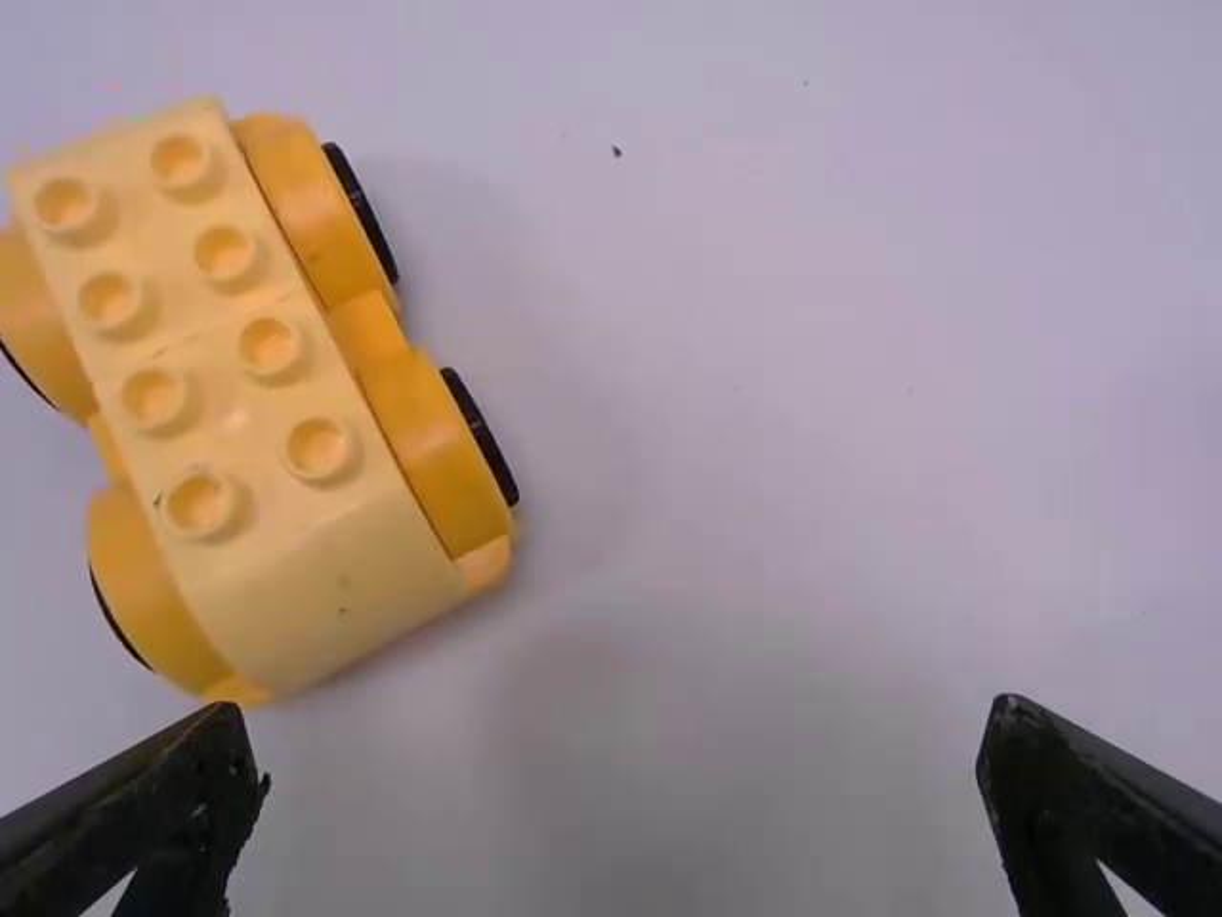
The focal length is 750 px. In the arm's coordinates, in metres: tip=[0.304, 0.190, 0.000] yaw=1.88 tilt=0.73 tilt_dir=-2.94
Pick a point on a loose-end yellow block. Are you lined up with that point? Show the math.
Loose-end yellow block: pixel (308, 501)
Going straight down, the gripper lands at: (598, 724)
Error right in the picture: about -0.041 m
Error up in the picture: about 0.030 m
Picture right, in the arm's axes = (cos(yaw), sin(yaw)) = (cos(1.88), sin(1.88)) = (-0.304, 0.953)
Picture up, in the arm's axes = (-sin(yaw), cos(yaw)) = (-0.953, -0.304)
Move = error right * picture right + error up * picture up = -0.041 * (-0.304, 0.953) + 0.030 * (-0.953, -0.304) = (-0.016, -0.048) m
Target = tip + move = (0.304, 0.190) + (-0.016, -0.048) = (0.288, 0.142) m
Distance to move = sqrt((-0.016)^2 + (-0.048)^2) = 0.051 m
Lined up (within 0.02 m)? 0.051 >= 0.02, so no
